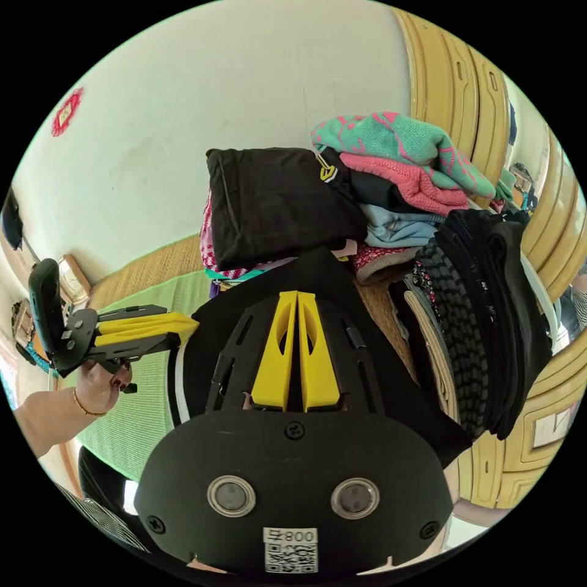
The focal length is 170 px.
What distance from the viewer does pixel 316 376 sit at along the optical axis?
0.068 metres

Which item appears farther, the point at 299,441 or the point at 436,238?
the point at 436,238

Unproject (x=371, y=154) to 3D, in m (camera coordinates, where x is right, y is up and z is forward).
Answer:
(0.146, 0.281, 0.245)

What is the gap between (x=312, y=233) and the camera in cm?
26.3

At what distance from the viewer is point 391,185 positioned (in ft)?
0.787

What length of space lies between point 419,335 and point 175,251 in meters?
0.854

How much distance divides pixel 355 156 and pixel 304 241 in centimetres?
26.0

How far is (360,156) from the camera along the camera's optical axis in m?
0.276

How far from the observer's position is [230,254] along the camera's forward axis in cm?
22.6

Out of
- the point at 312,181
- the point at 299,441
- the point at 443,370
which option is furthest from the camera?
the point at 312,181

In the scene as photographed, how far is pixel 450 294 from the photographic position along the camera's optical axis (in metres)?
0.201

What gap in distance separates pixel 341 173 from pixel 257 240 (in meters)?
0.250

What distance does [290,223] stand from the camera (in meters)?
0.259

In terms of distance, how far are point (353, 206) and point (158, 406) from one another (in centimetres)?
65.7

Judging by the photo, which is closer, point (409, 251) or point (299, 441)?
point (299, 441)

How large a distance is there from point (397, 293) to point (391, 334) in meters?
0.090

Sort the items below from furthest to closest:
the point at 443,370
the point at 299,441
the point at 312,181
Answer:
1. the point at 312,181
2. the point at 443,370
3. the point at 299,441

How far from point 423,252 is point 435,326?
5.18 inches

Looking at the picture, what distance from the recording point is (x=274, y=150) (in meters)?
0.328

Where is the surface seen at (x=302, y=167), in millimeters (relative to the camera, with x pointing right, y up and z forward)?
(12, 284, 311)

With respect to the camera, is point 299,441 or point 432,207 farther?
point 432,207

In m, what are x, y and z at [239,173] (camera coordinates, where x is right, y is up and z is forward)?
(-0.117, 0.254, 0.285)

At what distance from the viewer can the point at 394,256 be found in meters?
0.333
